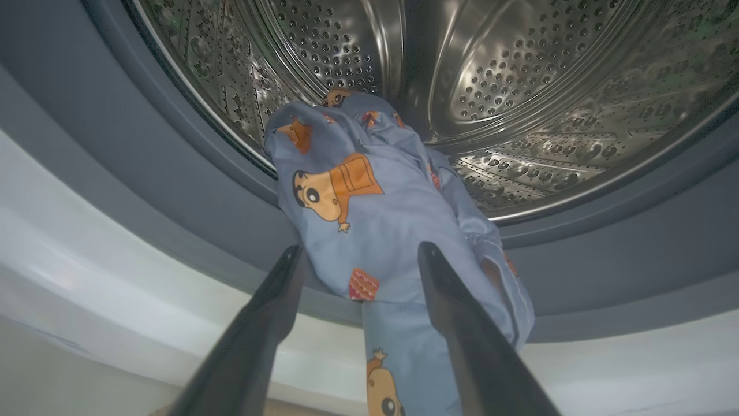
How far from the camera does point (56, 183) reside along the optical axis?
0.109 meters

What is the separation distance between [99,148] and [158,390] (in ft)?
0.476

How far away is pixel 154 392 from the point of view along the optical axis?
16.5cm

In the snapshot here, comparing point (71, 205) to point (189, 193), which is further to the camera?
point (189, 193)

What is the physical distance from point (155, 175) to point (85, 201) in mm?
42

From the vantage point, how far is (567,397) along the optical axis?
0.149m

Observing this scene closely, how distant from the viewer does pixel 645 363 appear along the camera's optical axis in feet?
0.433

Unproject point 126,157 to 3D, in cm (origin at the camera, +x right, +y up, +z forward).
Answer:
(-12.5, 2.3, 14.4)

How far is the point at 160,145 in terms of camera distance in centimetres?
16.7

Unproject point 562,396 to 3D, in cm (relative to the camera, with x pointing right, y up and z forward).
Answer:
(10.8, -10.8, 15.0)

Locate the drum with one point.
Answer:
(519, 86)

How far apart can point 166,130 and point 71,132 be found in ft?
0.184

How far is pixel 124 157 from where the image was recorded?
0.143 meters

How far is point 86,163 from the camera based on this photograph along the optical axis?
4.81 inches

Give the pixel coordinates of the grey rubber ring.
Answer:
(605, 248)

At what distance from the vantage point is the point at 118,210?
124 mm

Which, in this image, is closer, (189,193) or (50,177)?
(50,177)

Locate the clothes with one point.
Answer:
[370, 231]
